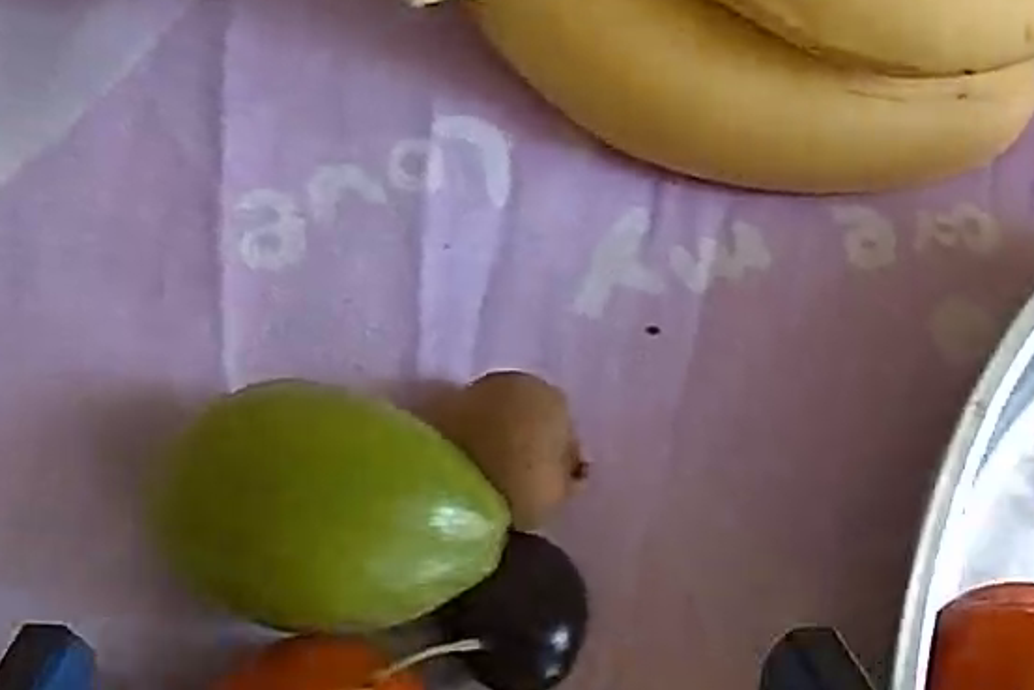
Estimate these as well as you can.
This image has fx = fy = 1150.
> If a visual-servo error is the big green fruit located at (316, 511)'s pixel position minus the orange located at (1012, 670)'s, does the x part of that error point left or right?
left
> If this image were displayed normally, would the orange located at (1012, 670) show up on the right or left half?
right
